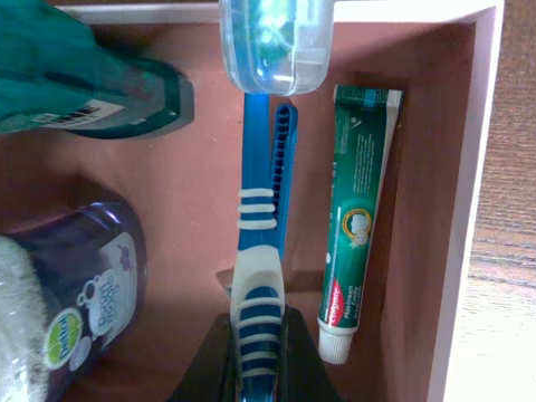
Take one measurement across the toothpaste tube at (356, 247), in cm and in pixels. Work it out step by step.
True size ≈ 13.9 cm
Edges: (349, 351), (368, 89)
Apparent size = √((368 − 349)² + (351 − 89)²) = 263 px
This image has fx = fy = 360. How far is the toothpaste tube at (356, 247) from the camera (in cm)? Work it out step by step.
Distance = focal length × true size ÷ apparent size = 360 × 13.9 ÷ 263 = 19.0 cm
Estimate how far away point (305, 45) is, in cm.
8.3
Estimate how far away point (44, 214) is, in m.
0.20
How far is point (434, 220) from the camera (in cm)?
13.5
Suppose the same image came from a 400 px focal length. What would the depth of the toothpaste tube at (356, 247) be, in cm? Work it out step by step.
Distance = focal length × true size ÷ apparent size = 400 × 13.9 ÷ 263 = 21.1 cm
